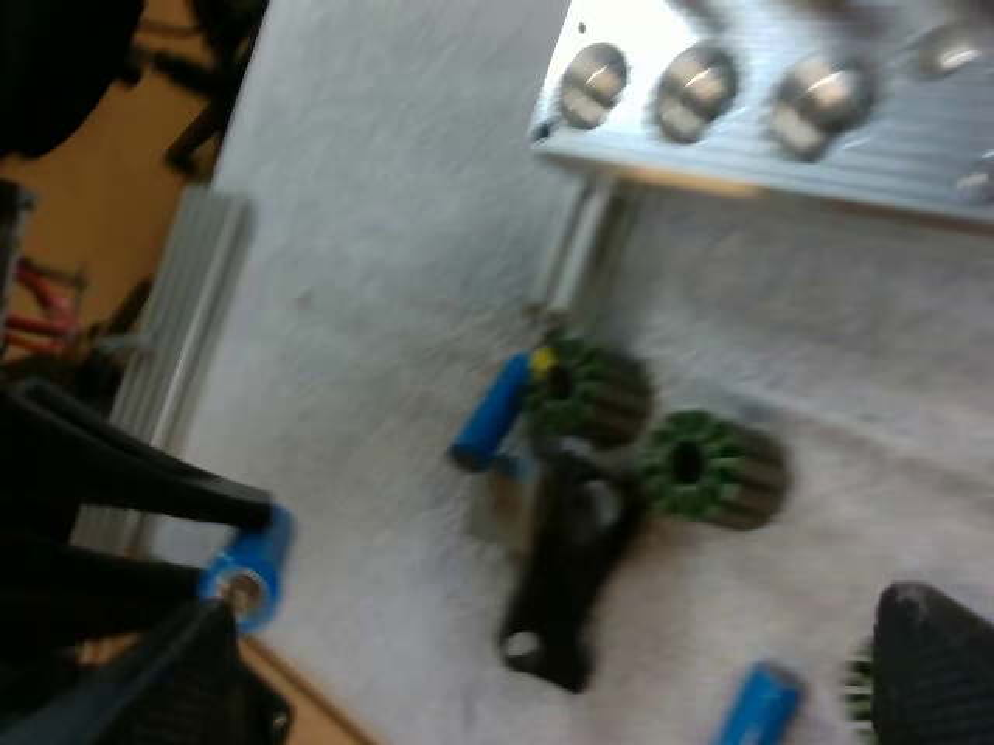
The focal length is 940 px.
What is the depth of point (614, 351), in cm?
39.9
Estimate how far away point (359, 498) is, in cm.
51.4
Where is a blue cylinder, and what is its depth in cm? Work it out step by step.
Position in the image: (474, 449)
Edges: (463, 467), (529, 364)
Span in the image = √((529 - 463)² + (467 - 364)²) = 122 px
Physical span ≈ 5.5 cm
Distance = focal length × physical span / span in the image = 940 × 5.5 / 122 = 42.4 cm
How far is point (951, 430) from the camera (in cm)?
31.7
